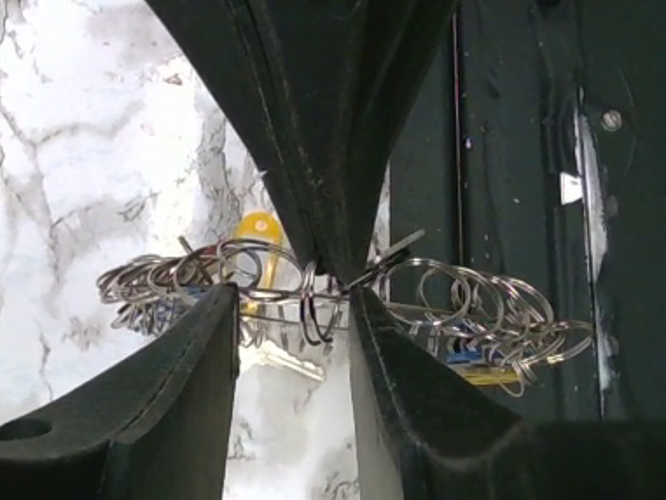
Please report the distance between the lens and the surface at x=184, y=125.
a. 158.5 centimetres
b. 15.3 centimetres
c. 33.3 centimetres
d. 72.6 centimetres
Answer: c
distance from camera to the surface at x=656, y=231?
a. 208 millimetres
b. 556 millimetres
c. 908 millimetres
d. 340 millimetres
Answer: d
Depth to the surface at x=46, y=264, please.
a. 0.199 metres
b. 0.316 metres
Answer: b
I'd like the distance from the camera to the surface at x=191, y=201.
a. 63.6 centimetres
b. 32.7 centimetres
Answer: b
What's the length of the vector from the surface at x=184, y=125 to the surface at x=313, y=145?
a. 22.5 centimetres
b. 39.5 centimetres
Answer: a
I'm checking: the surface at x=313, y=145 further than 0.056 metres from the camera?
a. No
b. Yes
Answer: b
